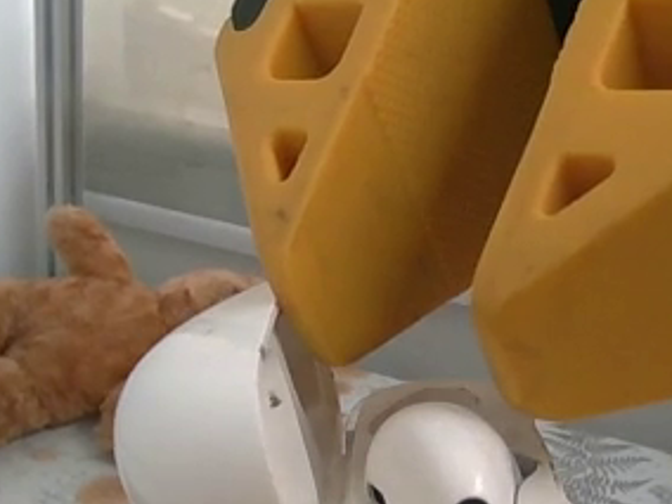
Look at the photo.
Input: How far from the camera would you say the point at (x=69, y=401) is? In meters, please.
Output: 0.661 m
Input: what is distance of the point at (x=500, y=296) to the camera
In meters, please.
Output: 0.072 m
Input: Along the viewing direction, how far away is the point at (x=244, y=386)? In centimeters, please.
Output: 8.0 cm
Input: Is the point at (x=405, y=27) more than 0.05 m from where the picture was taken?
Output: Yes
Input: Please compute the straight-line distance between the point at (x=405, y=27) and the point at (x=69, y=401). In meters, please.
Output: 0.608 m
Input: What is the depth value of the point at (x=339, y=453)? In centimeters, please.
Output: 9.2 cm
